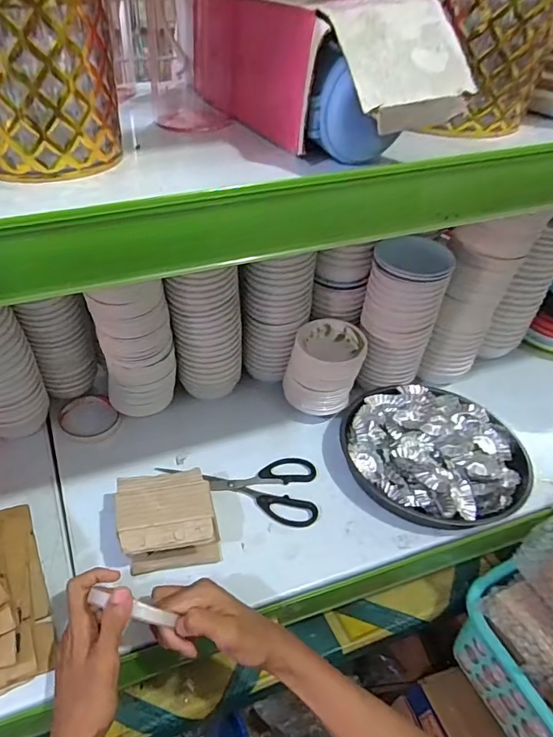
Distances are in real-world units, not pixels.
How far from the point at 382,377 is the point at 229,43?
423mm

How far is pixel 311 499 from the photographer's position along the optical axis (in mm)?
549

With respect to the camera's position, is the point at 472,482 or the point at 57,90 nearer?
the point at 57,90

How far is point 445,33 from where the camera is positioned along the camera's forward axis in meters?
0.32

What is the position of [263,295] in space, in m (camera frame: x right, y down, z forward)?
(-0.021, -0.086, 0.615)

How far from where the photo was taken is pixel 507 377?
0.85 metres

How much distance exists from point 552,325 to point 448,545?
43.5 cm

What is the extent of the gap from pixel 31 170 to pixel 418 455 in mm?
482

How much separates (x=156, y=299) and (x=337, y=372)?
246mm

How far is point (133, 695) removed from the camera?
1.538 ft

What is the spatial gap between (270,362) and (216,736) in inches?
24.48

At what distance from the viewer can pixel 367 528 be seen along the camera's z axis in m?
0.53

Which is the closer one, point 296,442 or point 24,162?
point 24,162

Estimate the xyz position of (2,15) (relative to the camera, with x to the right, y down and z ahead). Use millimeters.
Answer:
(-138, -174, 244)

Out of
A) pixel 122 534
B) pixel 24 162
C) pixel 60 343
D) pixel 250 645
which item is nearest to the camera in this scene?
pixel 24 162

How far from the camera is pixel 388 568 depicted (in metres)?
0.52

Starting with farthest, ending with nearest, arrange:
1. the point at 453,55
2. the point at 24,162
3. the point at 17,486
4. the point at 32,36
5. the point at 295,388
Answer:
the point at 295,388 > the point at 17,486 > the point at 453,55 > the point at 24,162 > the point at 32,36

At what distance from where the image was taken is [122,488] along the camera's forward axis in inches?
18.91

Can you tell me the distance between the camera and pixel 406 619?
1.948 ft

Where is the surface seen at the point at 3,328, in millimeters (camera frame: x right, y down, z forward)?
(-307, -43, 500)

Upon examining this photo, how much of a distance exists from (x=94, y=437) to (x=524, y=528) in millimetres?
508

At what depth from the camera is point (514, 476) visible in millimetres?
595

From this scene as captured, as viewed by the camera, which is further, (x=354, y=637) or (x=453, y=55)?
(x=354, y=637)
